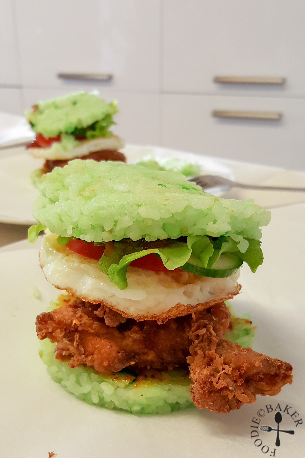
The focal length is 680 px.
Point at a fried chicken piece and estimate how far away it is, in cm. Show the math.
Position in the image: (114, 341)
Edges: (36, 328), (188, 351)
Size in the image = √((188 − 36)² + (351 − 328)²) = 154 px
Physical size ≈ 7.0 cm
Distance = focal length × physical size / size in the image = 680 × 7.0 / 154 = 30.9 cm
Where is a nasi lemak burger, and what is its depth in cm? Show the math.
Position in the image: (147, 290)
Edges: (72, 161), (219, 411)
Size in the image = √((219 − 72)² + (411 − 161)²) = 290 px
Physical size ≈ 12.4 cm
Distance = focal length × physical size / size in the image = 680 × 12.4 / 290 = 29.1 cm
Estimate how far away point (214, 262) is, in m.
0.27
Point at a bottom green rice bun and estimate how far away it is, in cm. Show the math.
Position in the image: (131, 384)
Edges: (54, 380), (251, 341)
Size in the image = √((251 − 54)² + (380 − 341)²) = 201 px
Physical size ≈ 8.9 cm
Distance = focal length × physical size / size in the image = 680 × 8.9 / 201 = 30.1 cm
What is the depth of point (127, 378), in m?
0.30
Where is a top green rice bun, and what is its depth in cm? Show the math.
Position in the image: (139, 205)
Edges: (40, 194), (269, 219)
Size in the image = √((269 − 40)² + (219 − 194)²) = 230 px
Physical size ≈ 9.4 cm
Distance = focal length × physical size / size in the image = 680 × 9.4 / 230 = 27.8 cm
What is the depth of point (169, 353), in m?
0.31
